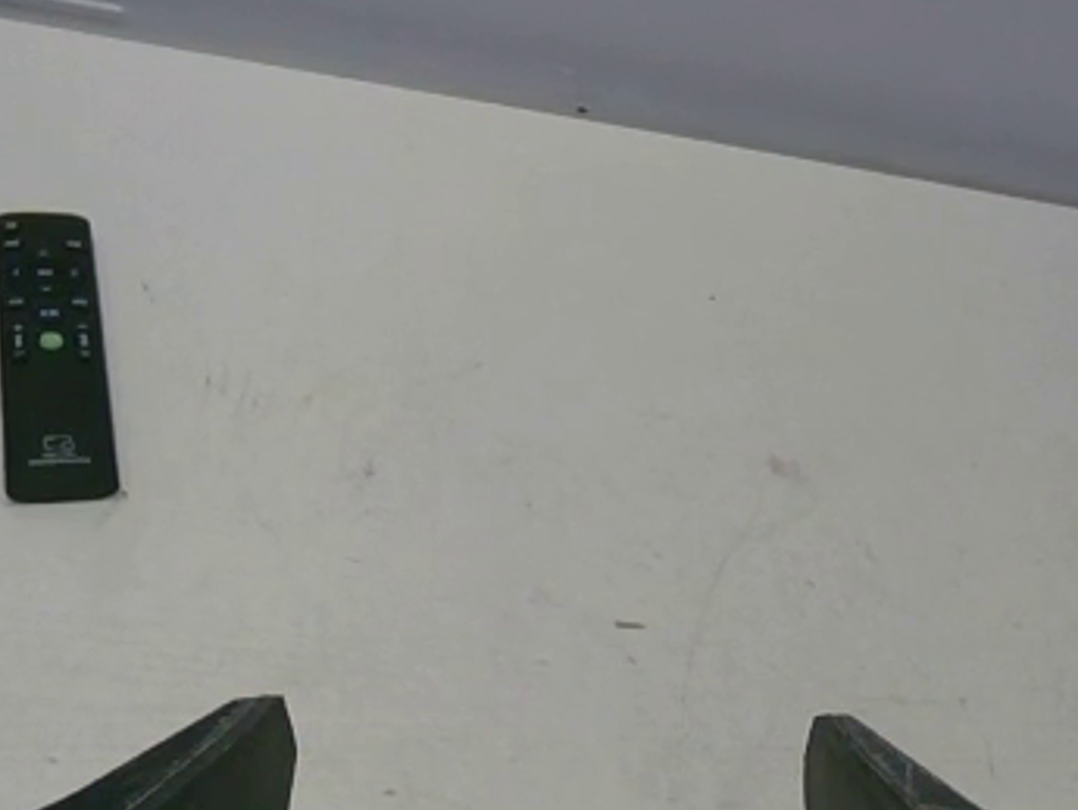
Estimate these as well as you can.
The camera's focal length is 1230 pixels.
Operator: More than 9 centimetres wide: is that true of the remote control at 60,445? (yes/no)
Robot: No.
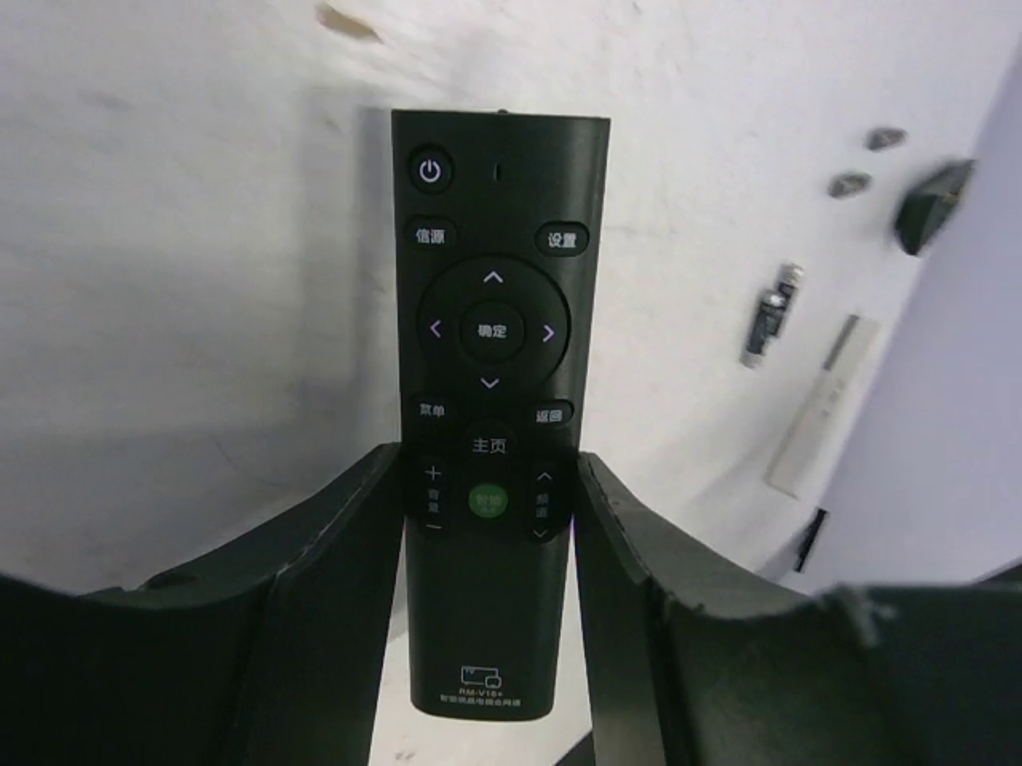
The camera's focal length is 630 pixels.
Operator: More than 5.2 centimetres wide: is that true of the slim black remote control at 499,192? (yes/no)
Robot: No.
